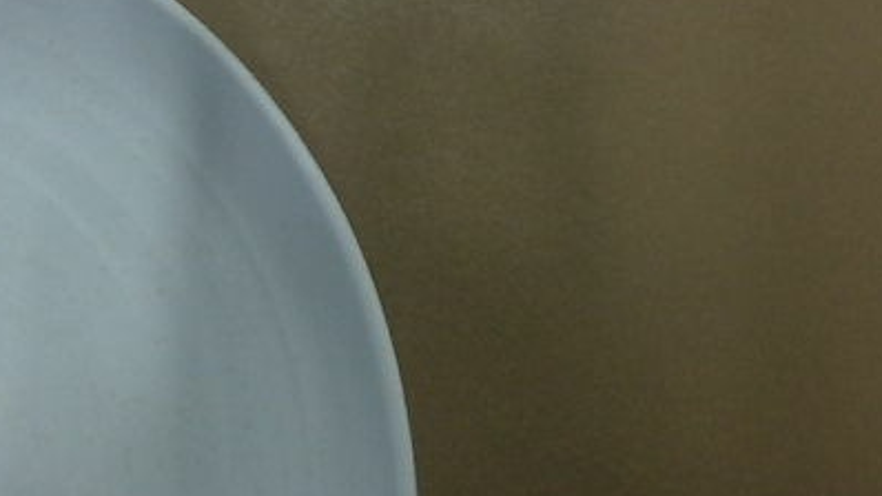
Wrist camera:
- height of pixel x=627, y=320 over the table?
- Pixel x=627, y=320 is 0.0 inches above the table.
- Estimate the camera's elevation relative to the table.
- The lens's height over the table is 7.6 inches.
